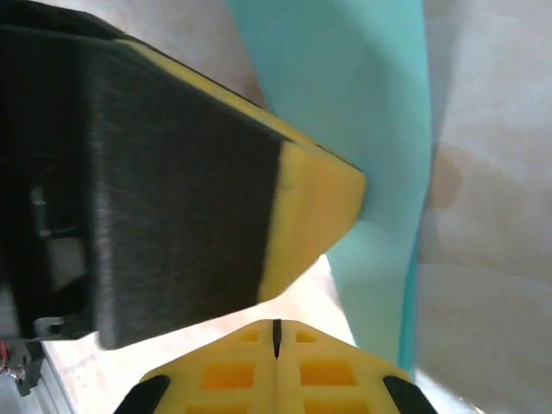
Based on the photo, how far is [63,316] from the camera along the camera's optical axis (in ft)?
0.231

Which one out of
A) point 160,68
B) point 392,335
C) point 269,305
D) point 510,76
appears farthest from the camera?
point 269,305

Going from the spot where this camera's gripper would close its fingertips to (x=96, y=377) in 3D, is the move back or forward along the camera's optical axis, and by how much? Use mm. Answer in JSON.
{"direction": "forward", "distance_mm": 133}

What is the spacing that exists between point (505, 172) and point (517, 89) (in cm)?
1.8

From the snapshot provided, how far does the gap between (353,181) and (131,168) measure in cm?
5.3

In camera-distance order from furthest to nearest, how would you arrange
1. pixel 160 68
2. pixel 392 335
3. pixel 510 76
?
pixel 392 335, pixel 510 76, pixel 160 68

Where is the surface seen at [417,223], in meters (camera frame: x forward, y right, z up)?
(0.089, 0.037, -0.003)

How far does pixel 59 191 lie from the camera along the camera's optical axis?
0.059m

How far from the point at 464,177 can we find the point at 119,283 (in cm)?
7.9

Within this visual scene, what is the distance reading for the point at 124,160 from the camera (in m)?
0.053

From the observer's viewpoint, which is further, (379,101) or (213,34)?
(213,34)

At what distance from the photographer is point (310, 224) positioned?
0.238 feet

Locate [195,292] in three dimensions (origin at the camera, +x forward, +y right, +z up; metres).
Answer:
(0.066, -0.016, -0.016)

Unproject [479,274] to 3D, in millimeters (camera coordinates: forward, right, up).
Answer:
(81, 49, -15)

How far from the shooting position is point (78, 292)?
7.0 cm

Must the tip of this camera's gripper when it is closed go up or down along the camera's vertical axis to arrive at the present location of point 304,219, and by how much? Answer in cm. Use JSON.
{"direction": "up", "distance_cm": 3.4}

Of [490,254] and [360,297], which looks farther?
[360,297]

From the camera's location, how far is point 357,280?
101 mm

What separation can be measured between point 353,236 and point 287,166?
0.047m

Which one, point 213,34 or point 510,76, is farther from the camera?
point 213,34

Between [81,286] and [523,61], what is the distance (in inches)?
4.12

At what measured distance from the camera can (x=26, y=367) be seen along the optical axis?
29.5cm

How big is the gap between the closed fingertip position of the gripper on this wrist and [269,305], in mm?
31

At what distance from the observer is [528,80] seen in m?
0.071

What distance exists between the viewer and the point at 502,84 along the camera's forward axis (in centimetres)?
7.4

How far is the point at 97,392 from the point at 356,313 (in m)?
0.214

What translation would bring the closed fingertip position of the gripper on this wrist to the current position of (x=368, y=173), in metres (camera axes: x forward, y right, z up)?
(0.002, 0.025, 0.046)
